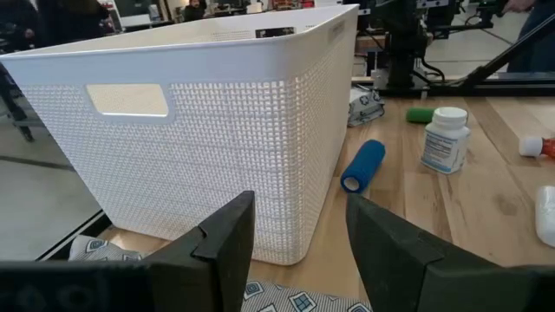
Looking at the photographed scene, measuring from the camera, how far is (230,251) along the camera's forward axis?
0.071 m

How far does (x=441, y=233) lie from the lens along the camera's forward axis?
0.308 m

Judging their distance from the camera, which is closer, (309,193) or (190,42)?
(309,193)

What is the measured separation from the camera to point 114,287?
0.036 metres

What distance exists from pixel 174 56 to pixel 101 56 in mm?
65

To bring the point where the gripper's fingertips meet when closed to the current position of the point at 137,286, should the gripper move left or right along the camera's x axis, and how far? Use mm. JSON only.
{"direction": "left", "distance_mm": 28}

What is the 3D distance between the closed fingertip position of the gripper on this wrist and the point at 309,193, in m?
0.155

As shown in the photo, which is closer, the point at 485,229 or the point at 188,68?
the point at 188,68

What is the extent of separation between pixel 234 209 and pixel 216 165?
0.145 m

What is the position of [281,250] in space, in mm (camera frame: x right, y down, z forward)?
(2, 88, 271)

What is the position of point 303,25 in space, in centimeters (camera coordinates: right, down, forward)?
(4.3, -23.4, 49.3)

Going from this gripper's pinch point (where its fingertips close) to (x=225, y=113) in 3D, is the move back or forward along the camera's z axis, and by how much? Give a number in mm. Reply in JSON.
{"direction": "forward", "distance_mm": 87}

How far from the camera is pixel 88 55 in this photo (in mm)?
206

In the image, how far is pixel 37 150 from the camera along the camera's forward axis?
284.4 cm

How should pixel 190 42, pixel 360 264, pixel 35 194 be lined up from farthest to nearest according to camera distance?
pixel 35 194, pixel 190 42, pixel 360 264

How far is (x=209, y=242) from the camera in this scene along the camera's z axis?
6.7 cm

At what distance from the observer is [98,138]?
0.847 feet

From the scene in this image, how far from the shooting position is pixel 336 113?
0.353 metres

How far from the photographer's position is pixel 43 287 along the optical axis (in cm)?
3.6

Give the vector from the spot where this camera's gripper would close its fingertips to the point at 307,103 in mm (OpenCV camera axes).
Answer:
(10, -58, 91)

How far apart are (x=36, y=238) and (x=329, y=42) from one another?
6.832 ft

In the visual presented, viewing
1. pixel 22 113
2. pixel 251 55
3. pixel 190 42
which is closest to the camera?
pixel 251 55

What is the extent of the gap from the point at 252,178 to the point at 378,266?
0.504 feet

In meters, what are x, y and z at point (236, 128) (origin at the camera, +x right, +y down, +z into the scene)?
(-0.031, -0.021, 0.201)

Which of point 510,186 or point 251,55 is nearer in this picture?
point 251,55

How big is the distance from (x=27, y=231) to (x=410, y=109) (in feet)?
7.161

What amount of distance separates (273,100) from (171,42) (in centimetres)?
34.7
